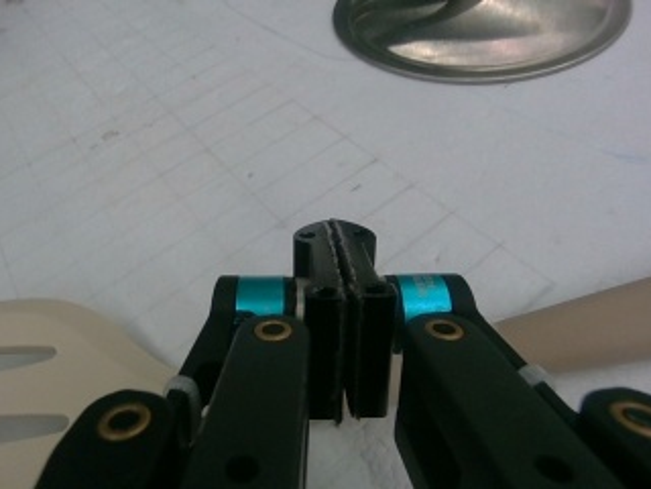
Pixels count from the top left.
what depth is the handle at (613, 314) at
roughly 0.111 m
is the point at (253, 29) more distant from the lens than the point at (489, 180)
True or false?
true
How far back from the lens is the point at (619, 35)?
roughly 0.214 m
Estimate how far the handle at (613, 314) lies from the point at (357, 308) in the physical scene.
roughly 0.073 m
